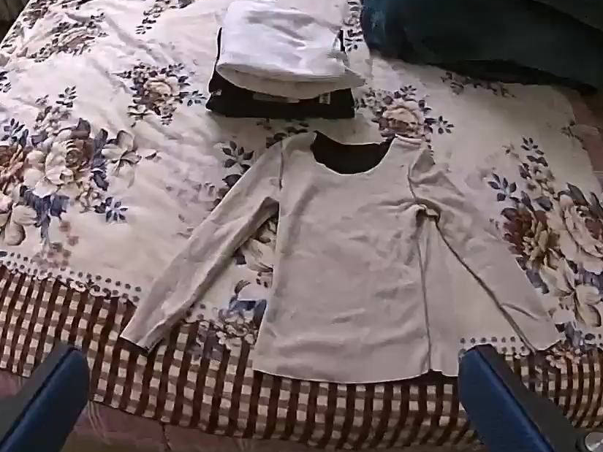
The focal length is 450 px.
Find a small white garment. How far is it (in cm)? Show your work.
Location: (275, 48)
Endpoints: (219, 38), (347, 60)
Apparent size = sqrt((347 - 219)^2 + (60 - 38)^2) = 130 px
Actual size ≈ 24.1 cm
Depth = focal length * actual size / apparent size = 450 * 24.1 / 130 = 83.4 cm
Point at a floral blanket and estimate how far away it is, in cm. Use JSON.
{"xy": [84, 153], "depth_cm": 83.0}
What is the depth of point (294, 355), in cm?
63.5
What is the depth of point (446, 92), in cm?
90.5
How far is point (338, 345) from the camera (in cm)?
64.3
